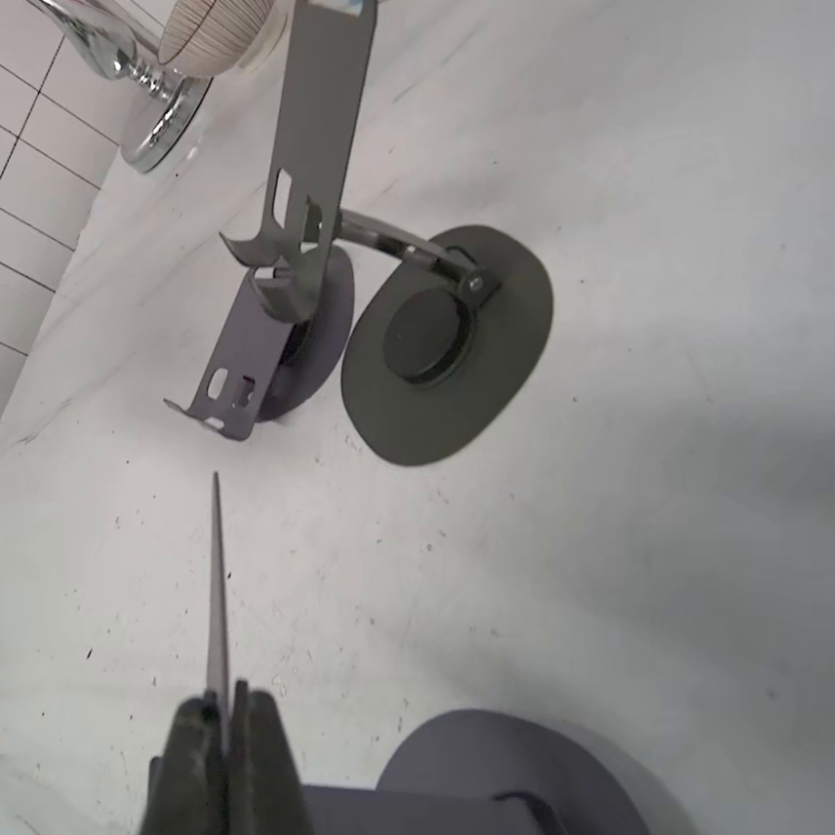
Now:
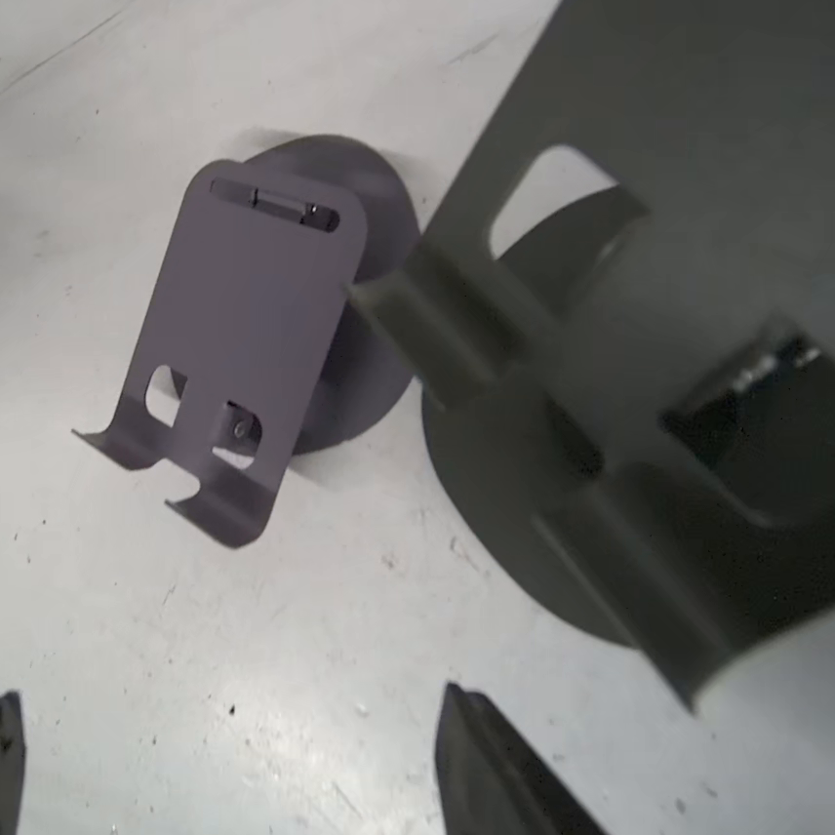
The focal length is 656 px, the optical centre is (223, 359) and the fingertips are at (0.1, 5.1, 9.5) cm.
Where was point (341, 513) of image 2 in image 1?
[297, 437]
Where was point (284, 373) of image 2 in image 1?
[265, 357]
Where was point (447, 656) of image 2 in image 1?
[336, 503]
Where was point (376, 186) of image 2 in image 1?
[337, 274]
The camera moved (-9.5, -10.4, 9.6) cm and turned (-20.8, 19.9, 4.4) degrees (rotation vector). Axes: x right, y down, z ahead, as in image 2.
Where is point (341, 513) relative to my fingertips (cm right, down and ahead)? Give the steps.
Same point in image 1: (297, 437)
Lens distortion: small
Without the rotation = (297, 437) rotated by (20.8, -19.9, -4.4) degrees = (59, 195)
Disparity in y = 195 - 513 = -318 px
Pixels from centre = 195 - 359 = -164 px
Depth = (focal length * move down - pixels from centre * move ahead) / disparity = (656 * (-10.4) - (-164) * 9.6) / (-318) = (-6822.4 - (-1574.4)) / (-318) = -5248 / (-318) = 16.5 cm
Right of the camera ~ 3.0 cm
Down from the camera ~ 3.6 cm
Offset = (right, down, depth) - fingertips = (3.0, 3.6, 16.5) - (0.1, 5.1, 9.5) = (2.9, -1.5, 7.0) cm
Between the fingers? no
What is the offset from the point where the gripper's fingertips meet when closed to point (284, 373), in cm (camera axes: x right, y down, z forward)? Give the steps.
Same point in image 1: (265, 357)
Lens distortion: small
Without the rotation = (265, 357) rotated by (20.8, -19.9, -4.4) degrees = (13, 106)
Disparity in x = 13 - 284 = -271 px
Pixels from centre = 13 - 223 = -210 px
Depth = (focal length * move right - pixels from centre * move ahead) / disparity = (656 * (-9.5) - (-210) * 9.6) / (-271) = (-6232 - (-2016)) / (-271) = -4216 / (-271) = 15.6 cm
Right of the camera = (x - centre x) * depth / focal length = (284 - 223) * 15.6 / 656 = 1.5 cm
Down from the camera = (y - centre y) * depth / focal length = (373 - 359) * 15.6 / 656 = 0.3 cm
Offset = (right, down, depth) - fingertips = (1.5, 0.3, 15.6) - (0.1, 5.1, 9.5) = (1.4, -4.8, 6.1) cm
Between the fingers? no
